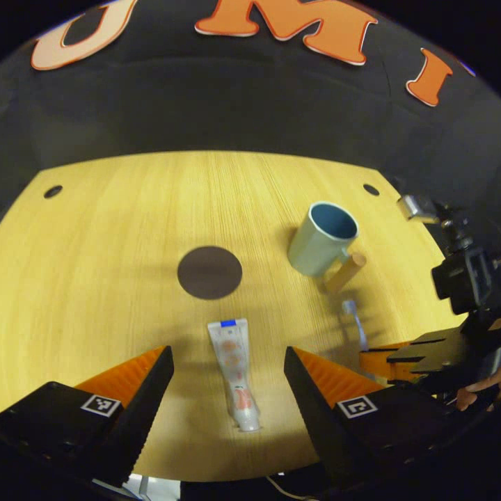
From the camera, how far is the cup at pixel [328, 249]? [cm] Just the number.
29.5
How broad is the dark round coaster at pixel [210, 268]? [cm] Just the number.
10.1
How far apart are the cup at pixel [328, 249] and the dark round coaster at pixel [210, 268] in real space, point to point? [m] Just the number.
0.182
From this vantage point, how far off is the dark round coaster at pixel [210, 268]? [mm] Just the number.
350
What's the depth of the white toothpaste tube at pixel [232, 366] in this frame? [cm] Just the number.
24.2
